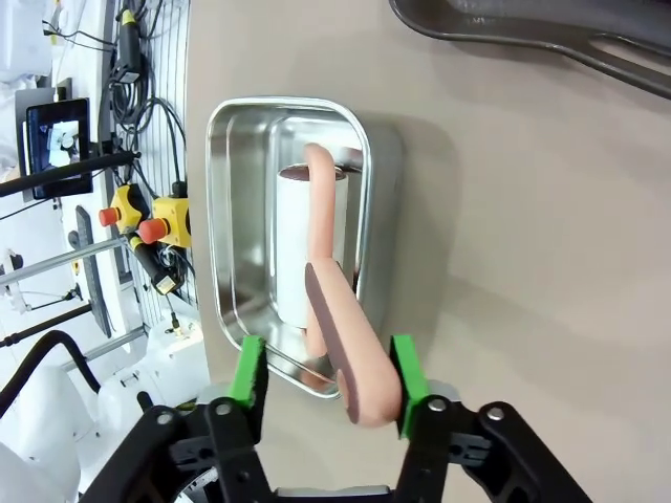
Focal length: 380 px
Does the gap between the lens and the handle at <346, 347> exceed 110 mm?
yep
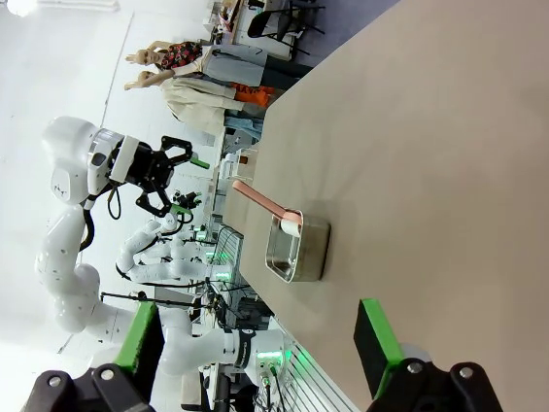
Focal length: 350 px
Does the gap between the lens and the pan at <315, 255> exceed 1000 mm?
nope
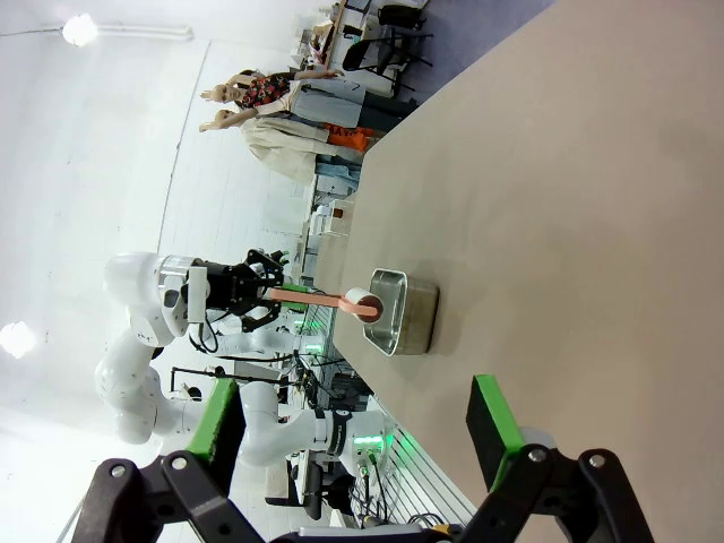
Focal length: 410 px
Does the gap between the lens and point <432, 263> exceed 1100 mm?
nope
